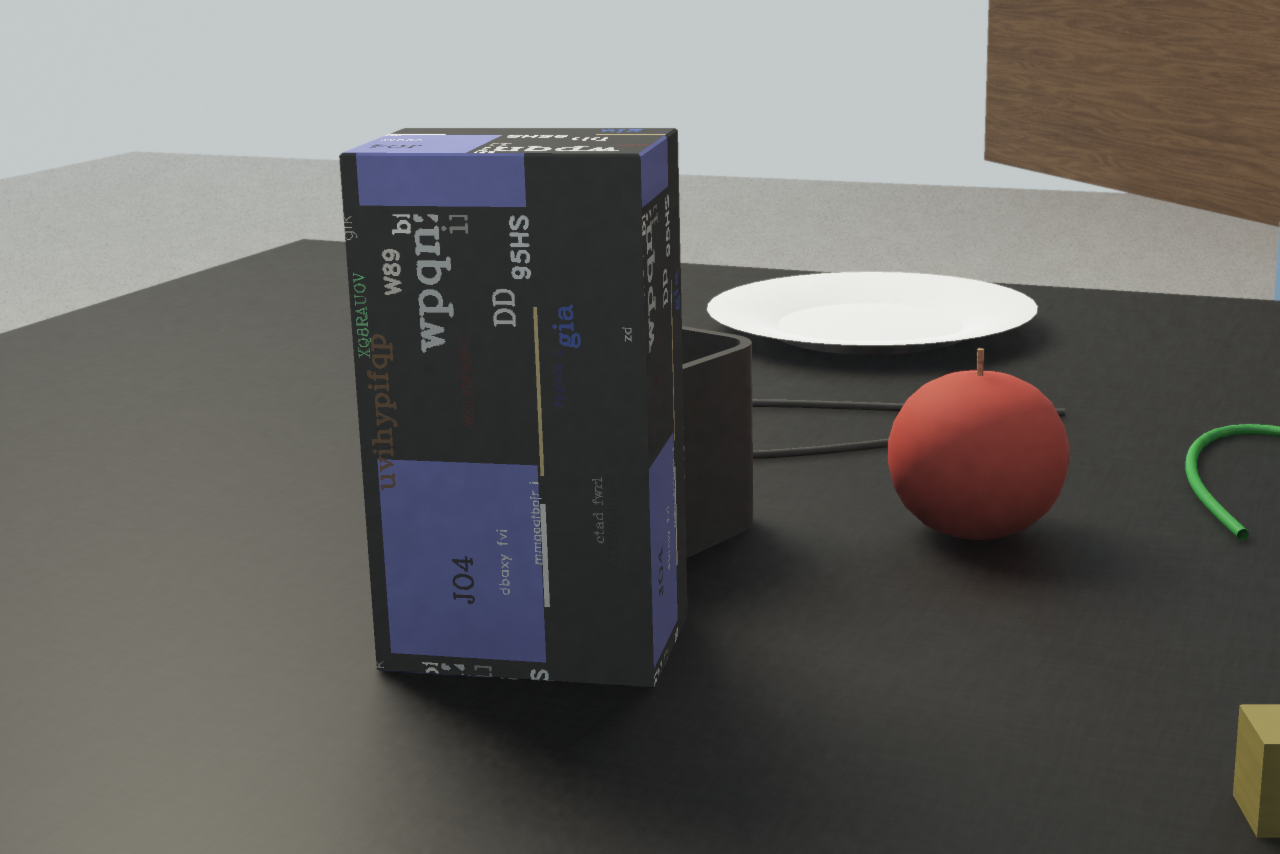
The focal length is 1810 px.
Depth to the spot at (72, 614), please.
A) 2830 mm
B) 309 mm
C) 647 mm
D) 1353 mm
C
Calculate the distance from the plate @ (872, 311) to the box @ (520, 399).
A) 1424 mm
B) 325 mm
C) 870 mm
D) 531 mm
D
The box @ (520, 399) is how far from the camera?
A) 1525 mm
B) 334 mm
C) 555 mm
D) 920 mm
C
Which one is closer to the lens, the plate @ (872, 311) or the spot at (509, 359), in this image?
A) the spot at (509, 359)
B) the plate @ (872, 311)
A
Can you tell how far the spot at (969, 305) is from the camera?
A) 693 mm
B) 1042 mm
B
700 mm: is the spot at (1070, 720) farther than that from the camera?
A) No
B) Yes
A
